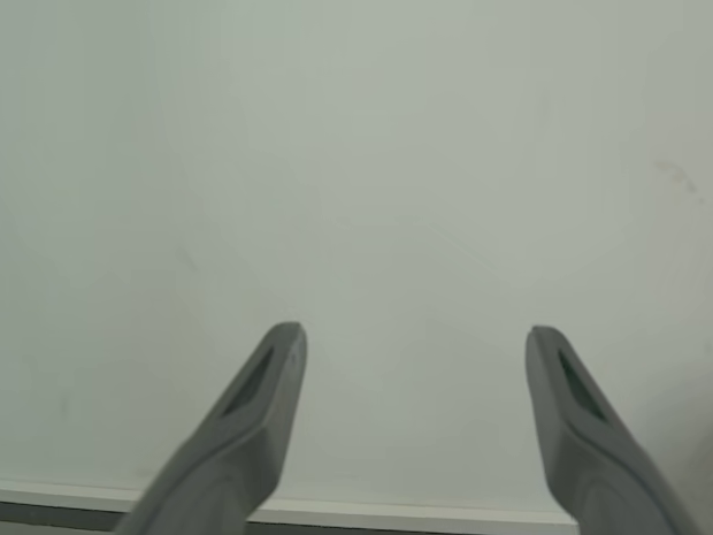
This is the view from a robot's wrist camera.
The surface at <163, 520> is at a depth of 74 mm.
The distance between the lens and the surface at <505, 336> is 474 mm.
When the surface at <515, 430> and the surface at <707, 476> are compared by distance to the camera, the closer is the surface at <707, 476>.
The distance from the surface at <515, 430> to the surface at <596, 59> is 332 mm.
By my estimate, the surface at <596, 59> is 366 mm from the camera.
Relative to the camera, the surface at <160, 532> sits at a depth of 72 mm.
